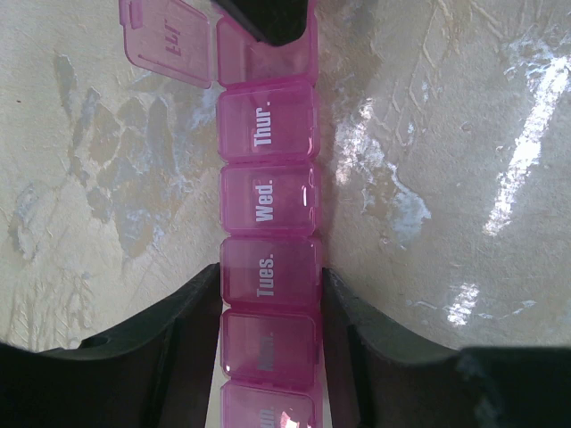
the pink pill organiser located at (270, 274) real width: 27 mm
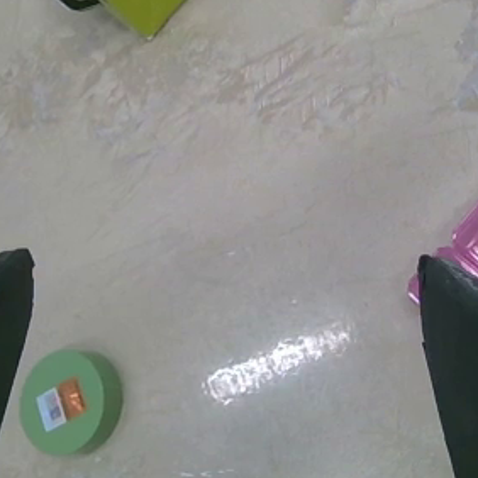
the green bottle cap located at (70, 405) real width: 50 mm
